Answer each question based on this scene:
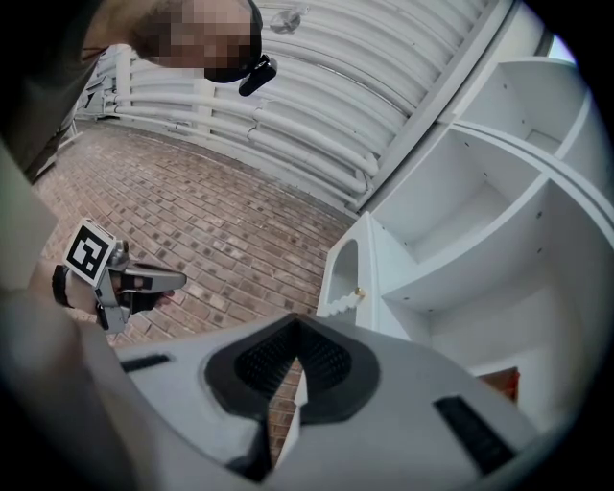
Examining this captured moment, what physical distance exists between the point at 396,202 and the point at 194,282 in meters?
0.838

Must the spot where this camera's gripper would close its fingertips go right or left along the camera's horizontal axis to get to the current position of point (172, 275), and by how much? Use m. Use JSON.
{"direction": "left", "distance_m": 0.193}

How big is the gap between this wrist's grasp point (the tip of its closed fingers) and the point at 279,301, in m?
0.559

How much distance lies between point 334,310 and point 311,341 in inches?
15.16

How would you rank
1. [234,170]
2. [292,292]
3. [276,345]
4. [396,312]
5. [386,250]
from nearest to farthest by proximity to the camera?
[276,345]
[396,312]
[386,250]
[292,292]
[234,170]

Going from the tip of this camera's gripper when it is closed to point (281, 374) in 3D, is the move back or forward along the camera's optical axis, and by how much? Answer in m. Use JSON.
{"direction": "back", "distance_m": 0.025}

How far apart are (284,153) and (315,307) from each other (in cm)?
104.6

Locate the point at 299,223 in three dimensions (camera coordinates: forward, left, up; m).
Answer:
(0.946, 0.021, 0.133)

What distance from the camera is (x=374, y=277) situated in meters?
0.336

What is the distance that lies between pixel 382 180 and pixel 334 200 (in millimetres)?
467

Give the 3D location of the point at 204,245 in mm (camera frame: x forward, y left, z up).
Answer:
(612, 466, -4)

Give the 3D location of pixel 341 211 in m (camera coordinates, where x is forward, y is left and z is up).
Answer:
(1.249, -0.340, 0.292)

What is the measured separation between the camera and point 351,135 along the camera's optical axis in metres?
1.068

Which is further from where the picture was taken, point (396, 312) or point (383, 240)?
point (383, 240)

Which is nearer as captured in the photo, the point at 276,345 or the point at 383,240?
the point at 276,345

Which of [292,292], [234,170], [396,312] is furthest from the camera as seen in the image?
[234,170]

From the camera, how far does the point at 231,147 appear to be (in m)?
1.050

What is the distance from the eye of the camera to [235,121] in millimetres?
914

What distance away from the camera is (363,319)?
29.0 centimetres

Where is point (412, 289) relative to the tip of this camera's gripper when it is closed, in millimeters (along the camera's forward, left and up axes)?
(146, -235, -41)

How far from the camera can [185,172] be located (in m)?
0.794

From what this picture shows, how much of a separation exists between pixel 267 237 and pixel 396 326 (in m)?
0.696

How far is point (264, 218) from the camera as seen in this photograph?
85.2cm

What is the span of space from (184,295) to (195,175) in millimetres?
812

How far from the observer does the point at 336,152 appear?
34.67 inches

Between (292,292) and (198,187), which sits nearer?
(292,292)

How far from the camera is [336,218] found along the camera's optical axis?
1158 mm
